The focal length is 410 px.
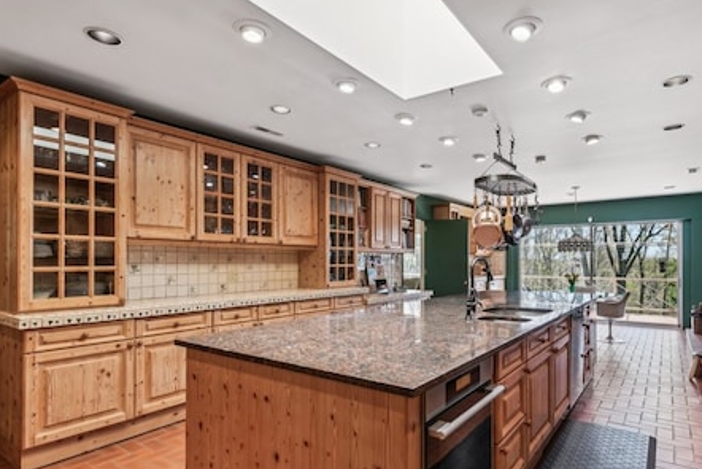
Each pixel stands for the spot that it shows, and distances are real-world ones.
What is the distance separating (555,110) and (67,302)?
379 cm

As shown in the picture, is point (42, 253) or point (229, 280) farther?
point (229, 280)

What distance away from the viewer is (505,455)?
71.2 inches

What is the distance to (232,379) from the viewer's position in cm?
172

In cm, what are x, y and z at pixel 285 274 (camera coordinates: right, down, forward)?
(-78, 50, 511)

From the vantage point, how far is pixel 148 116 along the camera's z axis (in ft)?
12.0

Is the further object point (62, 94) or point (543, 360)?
point (62, 94)

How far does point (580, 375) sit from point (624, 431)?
531 millimetres

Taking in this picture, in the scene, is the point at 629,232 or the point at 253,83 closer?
the point at 253,83

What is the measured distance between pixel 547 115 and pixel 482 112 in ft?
1.81

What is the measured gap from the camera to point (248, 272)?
4.68 meters

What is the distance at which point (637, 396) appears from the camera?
11.6 feet

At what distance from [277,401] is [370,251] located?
167 inches

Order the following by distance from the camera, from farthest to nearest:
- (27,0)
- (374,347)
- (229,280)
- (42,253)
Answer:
1. (229,280)
2. (42,253)
3. (27,0)
4. (374,347)

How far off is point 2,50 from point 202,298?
2171 millimetres

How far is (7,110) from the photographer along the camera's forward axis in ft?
9.59

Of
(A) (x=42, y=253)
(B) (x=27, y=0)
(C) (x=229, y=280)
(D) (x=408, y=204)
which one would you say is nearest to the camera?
(B) (x=27, y=0)

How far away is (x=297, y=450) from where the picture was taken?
1.49m

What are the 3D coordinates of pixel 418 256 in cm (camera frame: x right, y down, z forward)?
(127, 42, 752)

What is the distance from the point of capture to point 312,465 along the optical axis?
145cm

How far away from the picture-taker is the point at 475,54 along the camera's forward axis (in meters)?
2.53

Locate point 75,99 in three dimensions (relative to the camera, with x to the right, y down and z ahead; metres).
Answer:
(-1.83, -0.90, 3.00)

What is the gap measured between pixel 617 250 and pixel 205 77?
28.6 ft
